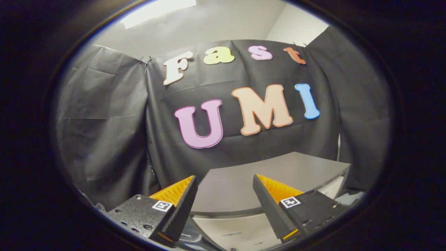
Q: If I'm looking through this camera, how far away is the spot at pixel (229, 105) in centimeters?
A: 30 cm
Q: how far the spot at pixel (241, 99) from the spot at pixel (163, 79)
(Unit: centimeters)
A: 29 cm
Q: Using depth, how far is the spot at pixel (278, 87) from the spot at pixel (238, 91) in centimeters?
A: 12 cm
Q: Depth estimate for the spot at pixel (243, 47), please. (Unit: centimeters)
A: 30 cm
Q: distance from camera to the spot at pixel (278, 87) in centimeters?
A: 28 cm
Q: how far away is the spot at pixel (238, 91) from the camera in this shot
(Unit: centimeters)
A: 29 cm
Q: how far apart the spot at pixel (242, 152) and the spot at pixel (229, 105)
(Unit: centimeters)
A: 15 cm
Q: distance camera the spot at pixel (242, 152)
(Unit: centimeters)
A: 29 cm
